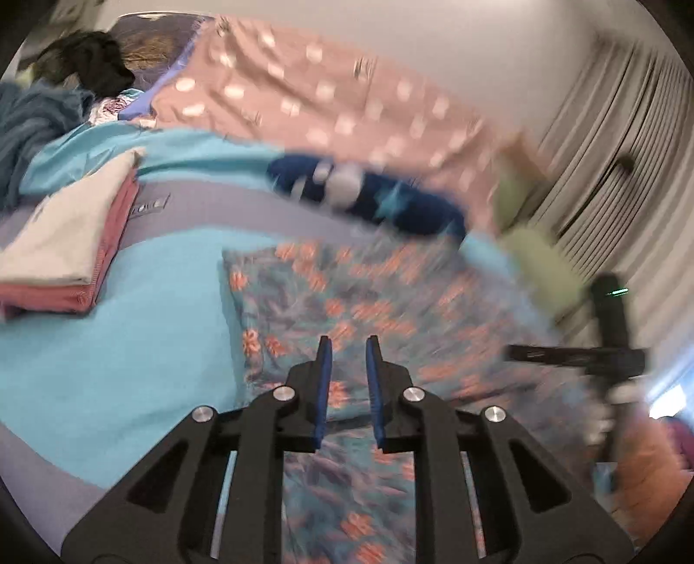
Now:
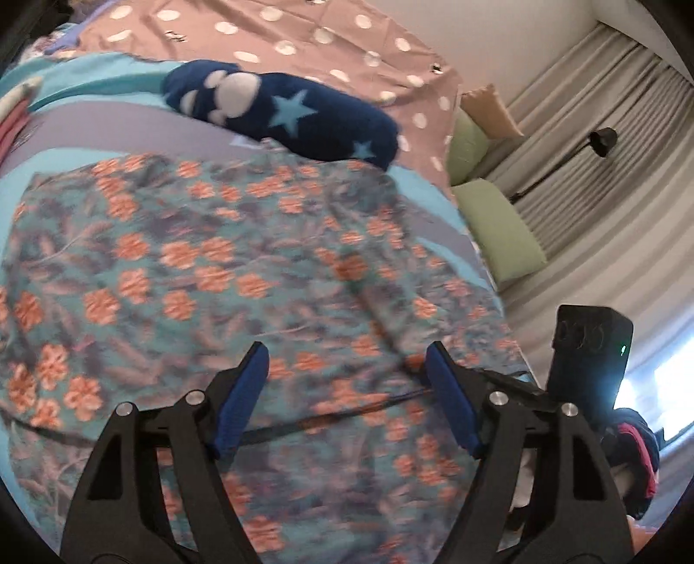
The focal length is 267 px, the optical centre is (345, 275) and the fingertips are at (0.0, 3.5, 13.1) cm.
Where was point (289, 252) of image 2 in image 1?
[419, 308]
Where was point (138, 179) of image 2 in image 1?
[319, 264]
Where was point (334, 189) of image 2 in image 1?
[430, 266]
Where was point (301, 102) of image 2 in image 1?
[396, 197]
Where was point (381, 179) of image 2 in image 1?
[458, 255]
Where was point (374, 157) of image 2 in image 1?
[452, 239]
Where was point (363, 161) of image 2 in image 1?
[444, 243]
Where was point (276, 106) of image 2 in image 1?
[378, 202]
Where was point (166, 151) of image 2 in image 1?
[317, 240]
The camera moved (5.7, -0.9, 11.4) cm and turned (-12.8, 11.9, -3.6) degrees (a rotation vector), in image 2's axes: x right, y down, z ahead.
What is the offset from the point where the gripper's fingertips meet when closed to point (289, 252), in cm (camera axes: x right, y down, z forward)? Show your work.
Match in image 1: (419, 308)
Lens distortion: small
With the camera's turn undone = (419, 308) rotated by (12.8, -11.9, 3.6) degrees = (361, 251)
Parallax in x = 361 - 289 = 72 px
Pixels from centre = 361 - 345 = 16 px
Depth = (focal length * move right - pixels from centre * move ahead) / parallax = (267 * 5.7 - 16 * 11.4) / 72 = (1521.9 - 182.4) / 72 = 1339.5 / 72 = 18.6 cm
Right of the camera = (x - centre x) * depth / focal length = (289 - 345) * 18.6 / 267 = -3.9 cm
Down from the camera = (y - centre y) * depth / focal length = (252 - 275) * 18.6 / 267 = -1.6 cm
Offset = (right, down, depth) - fingertips = (-3.9, -1.6, 18.6) - (0.0, 3.5, 13.1) = (-3.9, -5.1, 5.5) cm
Between the fingers? no
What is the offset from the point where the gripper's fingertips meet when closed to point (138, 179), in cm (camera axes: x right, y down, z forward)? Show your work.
Match in image 1: (319, 264)
Lens distortion: too large to triangulate
Estimated depth: about 12.3 cm
Right of the camera: about -13.2 cm
Down from the camera: about -6.1 cm
Offset = (right, down, depth) - fingertips = (-13.2, -6.1, 12.3) - (0.0, 3.5, 13.1) = (-13.2, -9.6, -0.8) cm
Between the fingers? no
